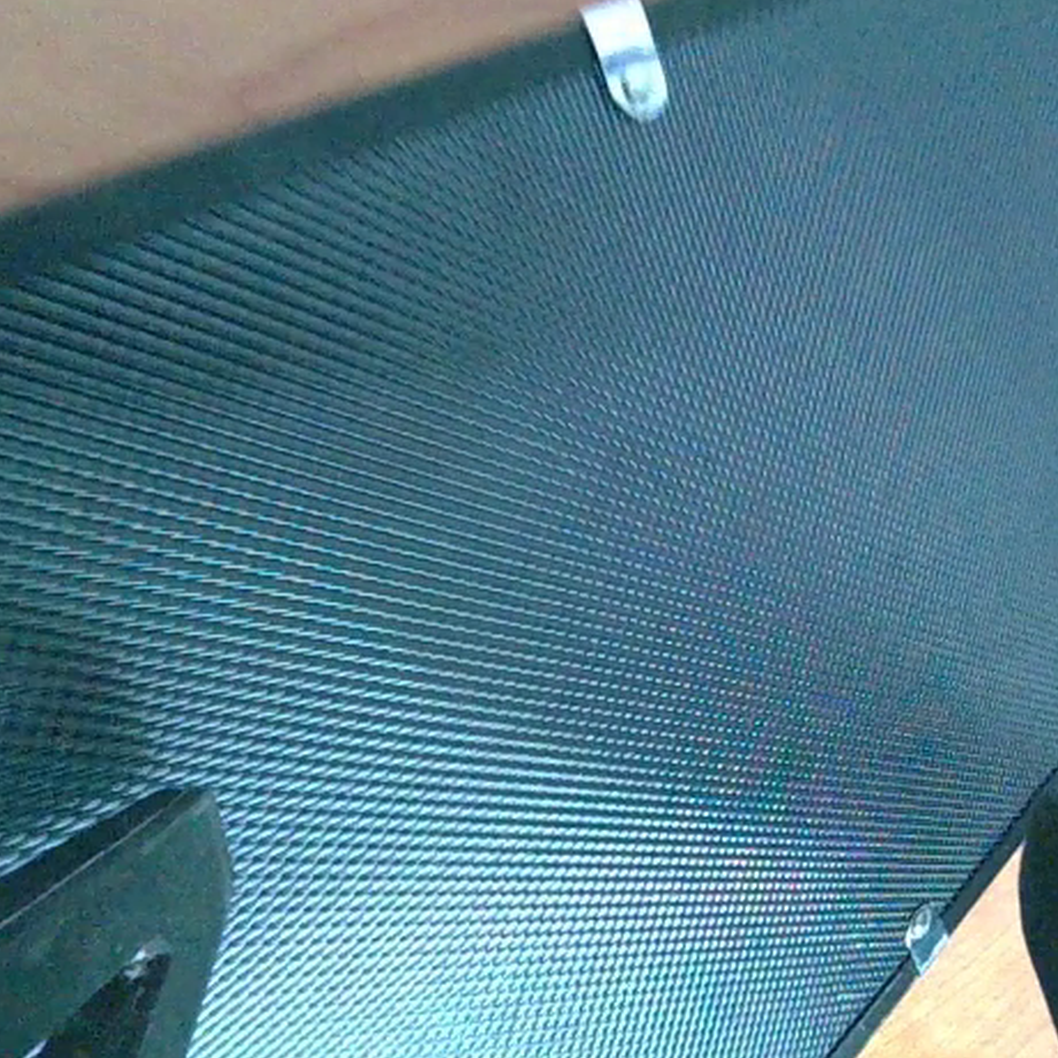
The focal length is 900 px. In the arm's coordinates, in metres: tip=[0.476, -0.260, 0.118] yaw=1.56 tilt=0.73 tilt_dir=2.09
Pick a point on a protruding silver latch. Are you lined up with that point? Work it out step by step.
Protruding silver latch: at (925, 934)
Where the gripper would land if lowered straight down: (459, 747)
Error right in the picture ~ 0.116 m
Error up in the picture ~ -0.070 m
Picture right, in the arm's axes = (cos(yaw), sin(yaw)) = (cos(1.56), sin(1.56)) = (0.011, 1.000)
Picture up, in the arm's axes = (-sin(yaw), cos(yaw)) = (-1.000, 0.011)
Move = error right * picture right + error up * picture up = 0.116 * (0.011, 1.000) + (-0.070) * (-1.000, 0.011) = (0.071, 0.115) m
New position = tip + move = (0.476, -0.260) + (0.071, 0.115) = (0.547, -0.145) m
Distance to move = sqrt(0.071**2 + 0.115**2) = 0.135 m
Lined up (within 0.02 m)? 0.135 >= 0.02, so no
